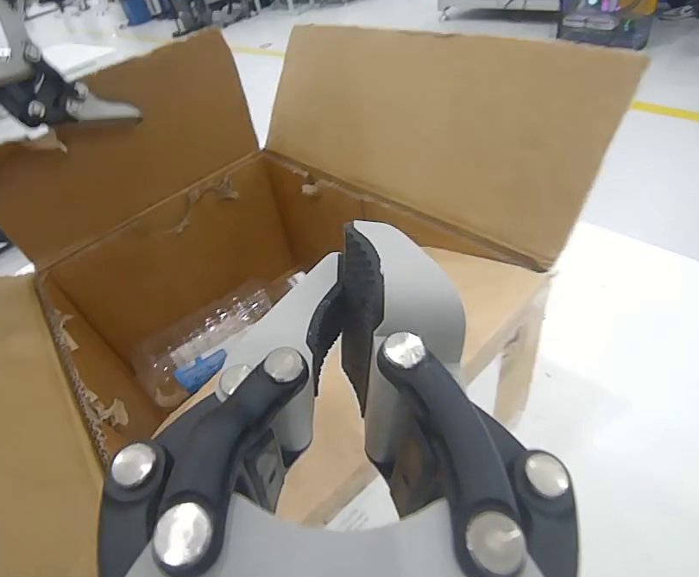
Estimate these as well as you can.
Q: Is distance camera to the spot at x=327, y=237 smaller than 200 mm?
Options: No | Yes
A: No
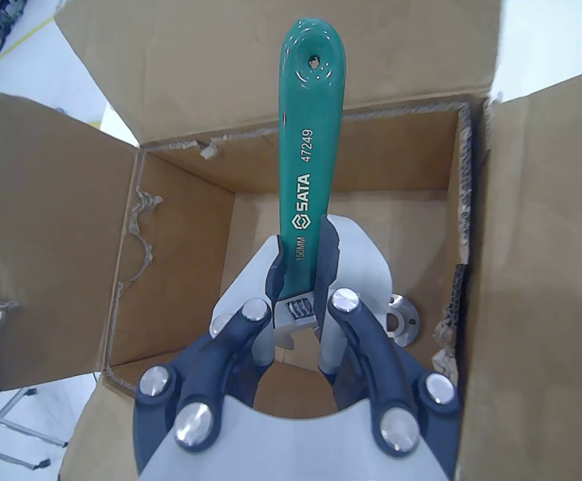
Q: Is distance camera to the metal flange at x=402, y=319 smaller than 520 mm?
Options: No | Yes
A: Yes
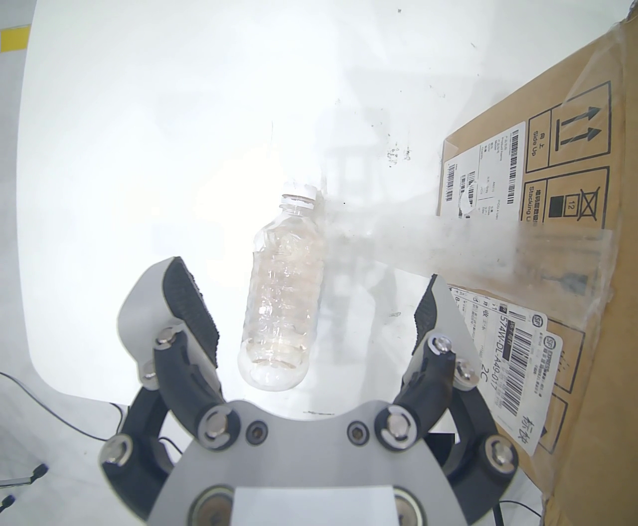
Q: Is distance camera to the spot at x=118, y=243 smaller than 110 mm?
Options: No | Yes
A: No
